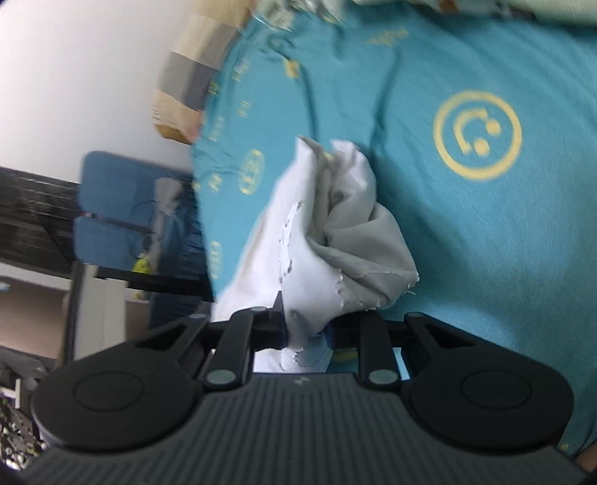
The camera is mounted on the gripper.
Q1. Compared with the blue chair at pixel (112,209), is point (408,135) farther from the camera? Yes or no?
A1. no

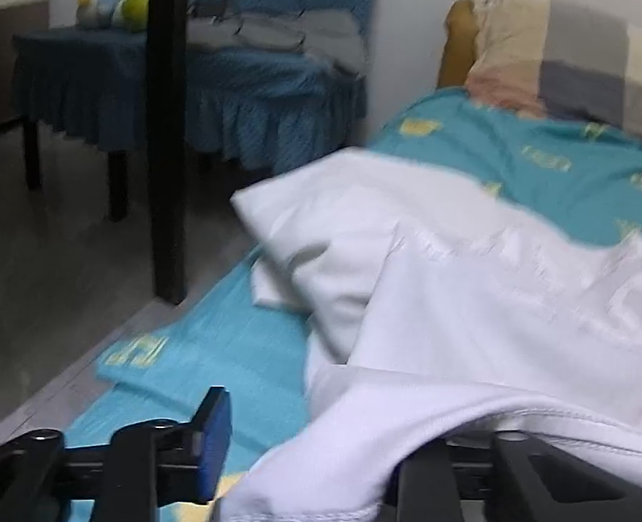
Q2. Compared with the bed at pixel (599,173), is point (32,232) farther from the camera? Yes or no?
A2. yes

